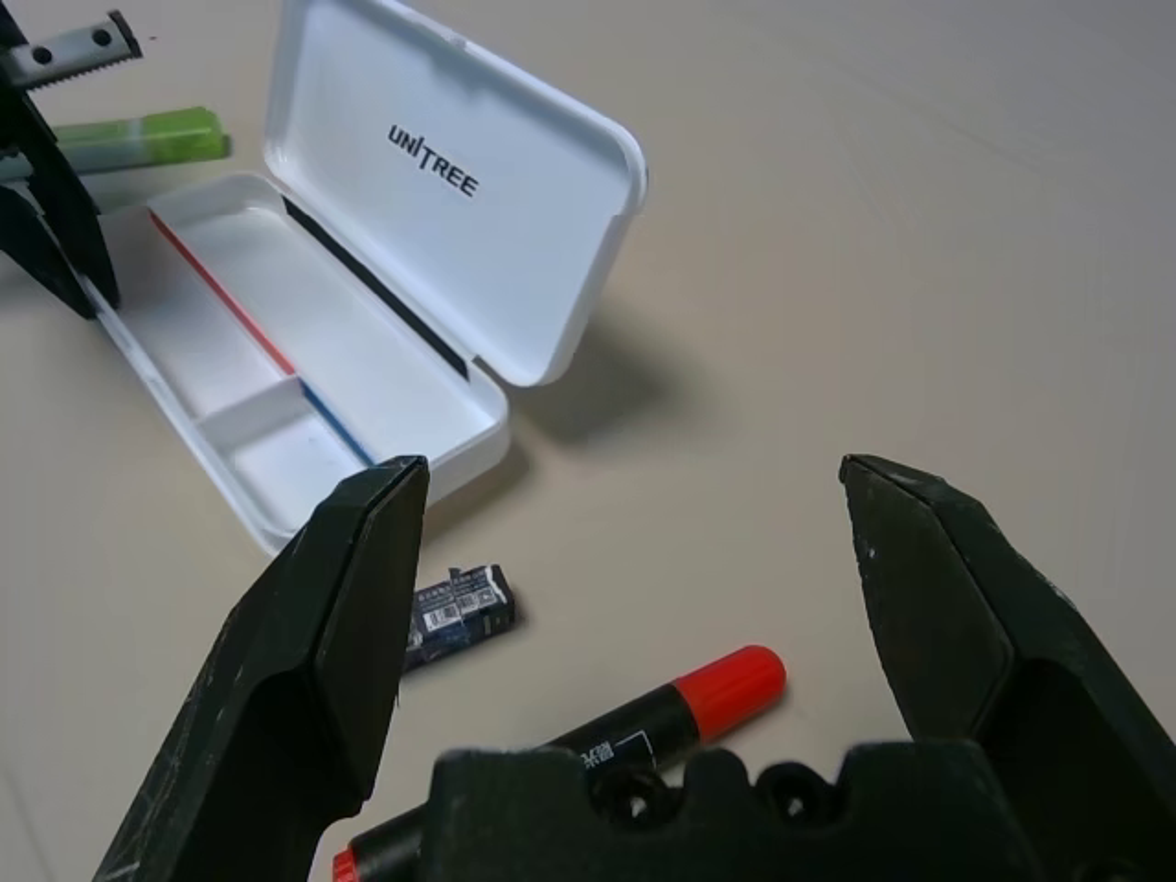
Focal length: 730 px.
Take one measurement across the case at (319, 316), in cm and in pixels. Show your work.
Actual span ≈ 16.8 cm
Endpoints: (200, 458), (525, 74)
Span in the image = √((525 - 200)² + (458 - 74)²) = 503 px
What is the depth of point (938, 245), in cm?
35.2
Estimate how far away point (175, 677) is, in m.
0.201
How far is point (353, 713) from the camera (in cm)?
8.4
